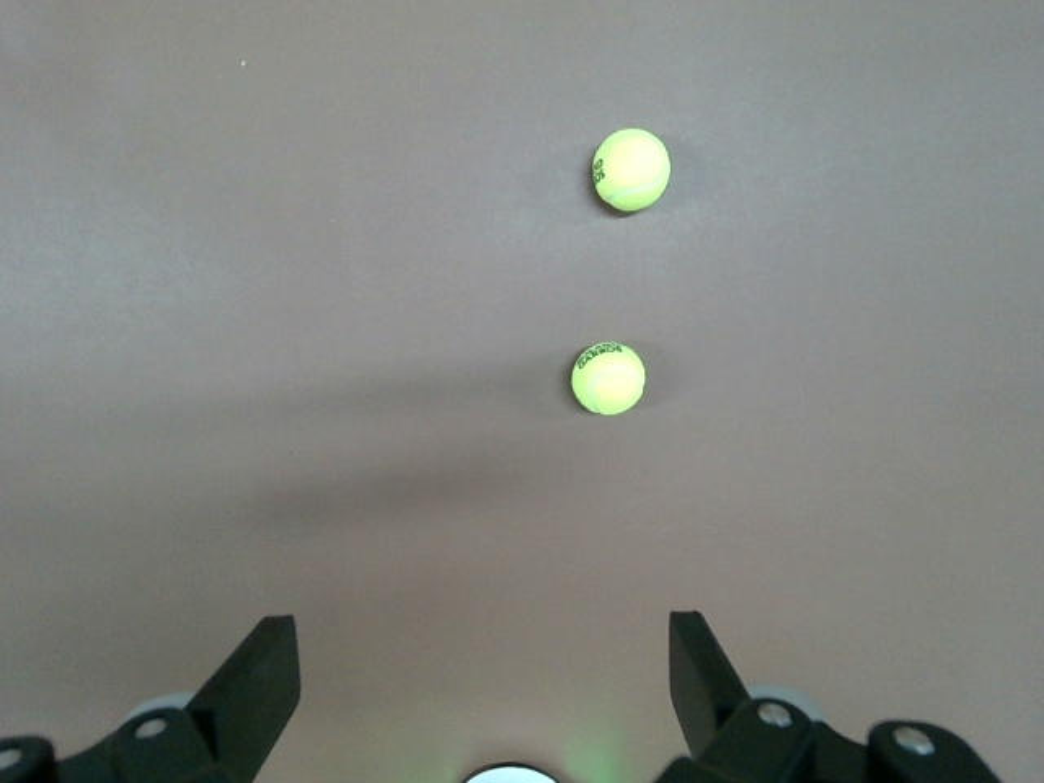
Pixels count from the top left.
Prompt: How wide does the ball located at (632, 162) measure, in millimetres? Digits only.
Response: 66

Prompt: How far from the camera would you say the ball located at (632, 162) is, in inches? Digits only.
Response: 21.0

